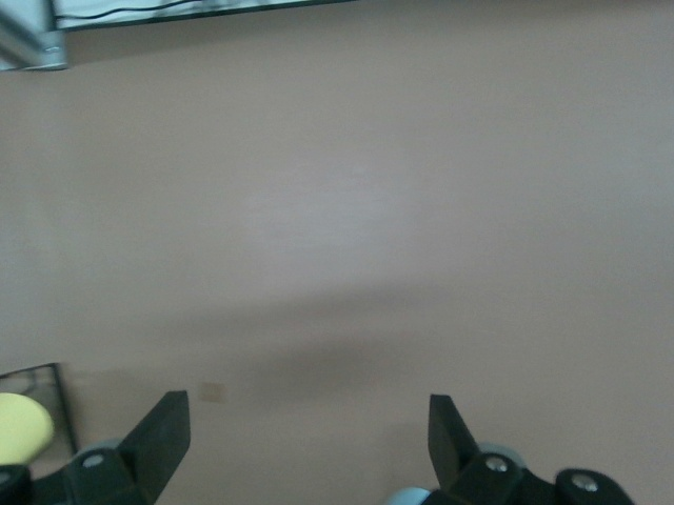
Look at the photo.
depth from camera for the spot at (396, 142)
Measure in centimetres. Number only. 50.9
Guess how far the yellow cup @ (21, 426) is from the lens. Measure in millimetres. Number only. 436
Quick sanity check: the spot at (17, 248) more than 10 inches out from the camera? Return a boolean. True
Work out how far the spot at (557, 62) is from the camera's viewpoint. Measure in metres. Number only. 0.515
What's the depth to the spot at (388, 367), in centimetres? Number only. 51.1
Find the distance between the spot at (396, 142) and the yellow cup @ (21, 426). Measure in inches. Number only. 20.9
